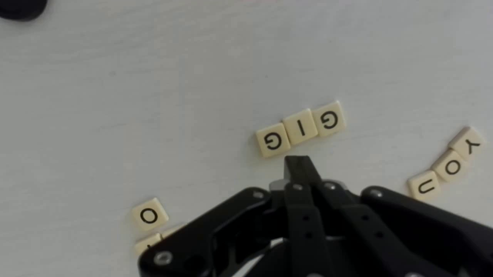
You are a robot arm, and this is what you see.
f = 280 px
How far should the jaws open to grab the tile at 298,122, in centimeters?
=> The tile at 298,122: about 1.9 cm.
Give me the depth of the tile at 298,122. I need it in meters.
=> Somewhere near 0.181 m.
